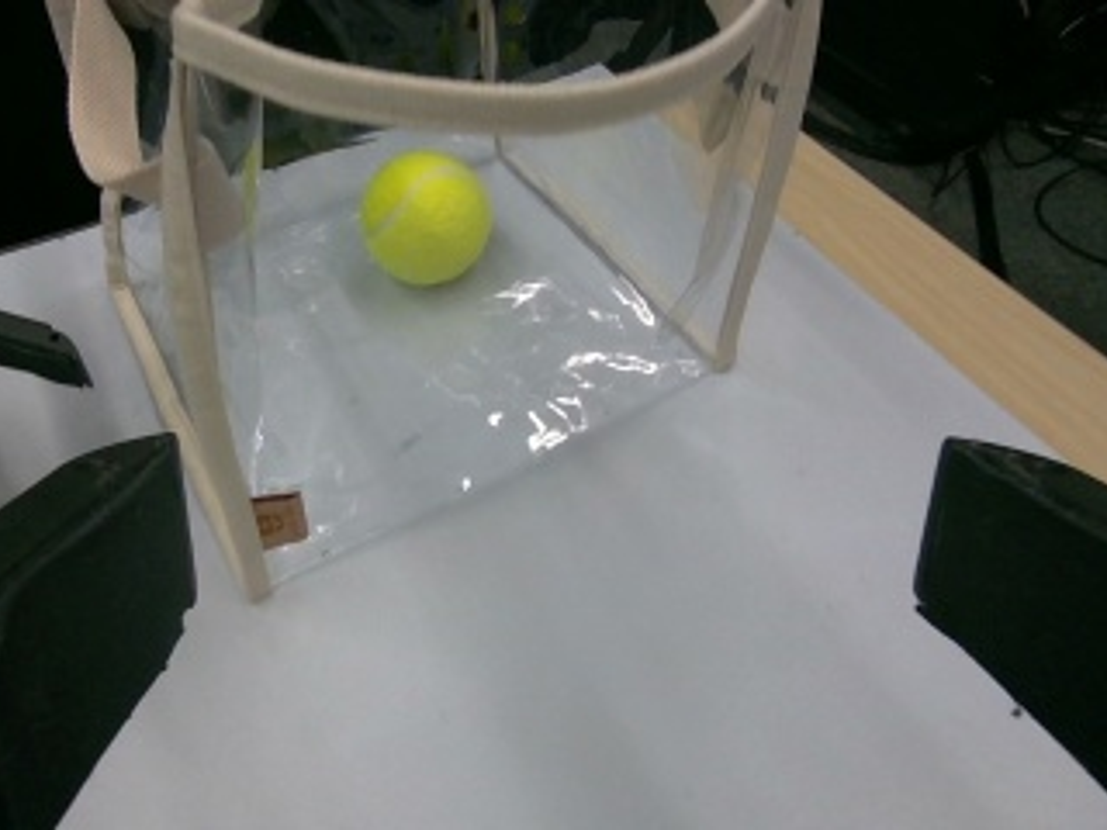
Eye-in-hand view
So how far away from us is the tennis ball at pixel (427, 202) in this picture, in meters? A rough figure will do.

around 0.36 m

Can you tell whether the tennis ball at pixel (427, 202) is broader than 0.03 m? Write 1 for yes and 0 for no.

1

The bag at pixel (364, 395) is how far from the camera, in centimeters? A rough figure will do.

around 36 cm

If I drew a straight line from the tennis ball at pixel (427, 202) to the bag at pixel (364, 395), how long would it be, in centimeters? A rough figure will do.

around 10 cm

